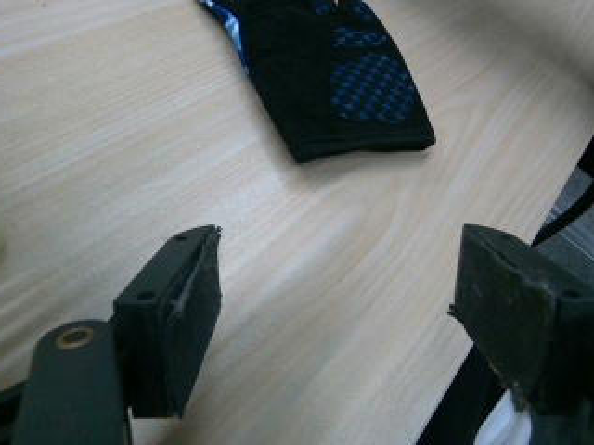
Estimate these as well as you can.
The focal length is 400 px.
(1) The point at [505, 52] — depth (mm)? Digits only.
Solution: 251
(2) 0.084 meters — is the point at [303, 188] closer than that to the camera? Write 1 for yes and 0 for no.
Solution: 0
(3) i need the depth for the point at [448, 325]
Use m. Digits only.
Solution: 0.142
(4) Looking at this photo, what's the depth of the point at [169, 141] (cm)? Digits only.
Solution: 14.8
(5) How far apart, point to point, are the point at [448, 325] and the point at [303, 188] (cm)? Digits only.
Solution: 7.3
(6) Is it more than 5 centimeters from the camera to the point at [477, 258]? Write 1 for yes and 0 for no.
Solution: 1
